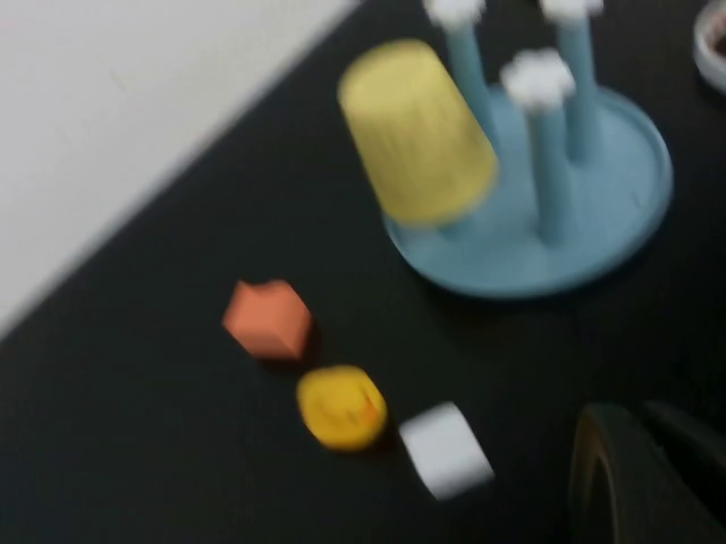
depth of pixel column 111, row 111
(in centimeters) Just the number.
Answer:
62.6
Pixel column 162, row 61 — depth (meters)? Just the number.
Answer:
0.638
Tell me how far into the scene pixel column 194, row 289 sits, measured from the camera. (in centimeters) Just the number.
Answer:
60.1
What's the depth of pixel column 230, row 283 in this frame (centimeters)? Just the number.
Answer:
58.9
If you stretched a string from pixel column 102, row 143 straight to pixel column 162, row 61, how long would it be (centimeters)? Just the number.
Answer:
9.3
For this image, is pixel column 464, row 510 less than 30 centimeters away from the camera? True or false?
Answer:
False
